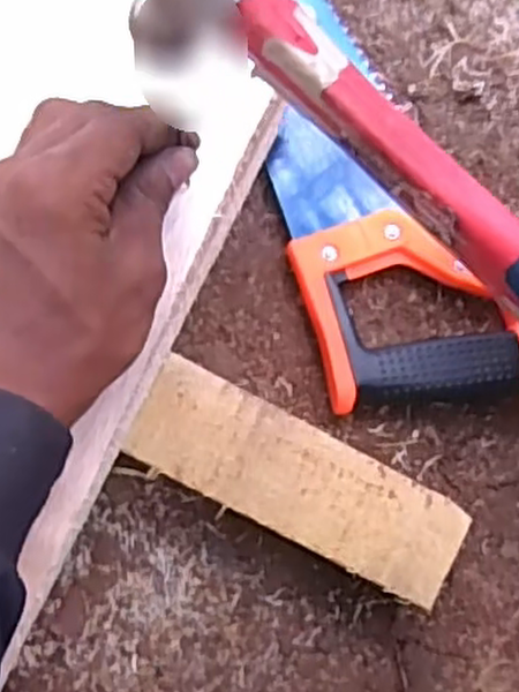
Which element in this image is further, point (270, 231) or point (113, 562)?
point (270, 231)

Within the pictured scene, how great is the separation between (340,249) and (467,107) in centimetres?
12.6

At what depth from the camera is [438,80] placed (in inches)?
20.19

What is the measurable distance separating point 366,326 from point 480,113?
0.492 ft

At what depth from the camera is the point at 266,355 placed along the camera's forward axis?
1.548 feet

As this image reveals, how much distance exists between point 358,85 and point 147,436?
228 millimetres

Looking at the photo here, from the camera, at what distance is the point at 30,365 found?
296mm

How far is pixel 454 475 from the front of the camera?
1.550 feet

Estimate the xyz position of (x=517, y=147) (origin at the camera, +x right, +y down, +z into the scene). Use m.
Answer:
(0.155, -0.118, 0.515)

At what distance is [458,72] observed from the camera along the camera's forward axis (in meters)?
0.517

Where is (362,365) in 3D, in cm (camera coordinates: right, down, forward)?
(5.5, 1.1, 45.0)

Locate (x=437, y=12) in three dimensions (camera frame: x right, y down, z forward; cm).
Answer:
(10.7, -19.9, 52.3)

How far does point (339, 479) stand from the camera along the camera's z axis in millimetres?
424

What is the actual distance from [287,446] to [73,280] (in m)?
0.167

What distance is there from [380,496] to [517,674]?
0.446ft

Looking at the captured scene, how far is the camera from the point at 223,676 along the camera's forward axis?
438 mm

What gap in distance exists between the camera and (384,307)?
0.487 m

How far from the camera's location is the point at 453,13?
0.524 m

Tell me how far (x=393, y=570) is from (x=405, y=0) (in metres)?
0.337
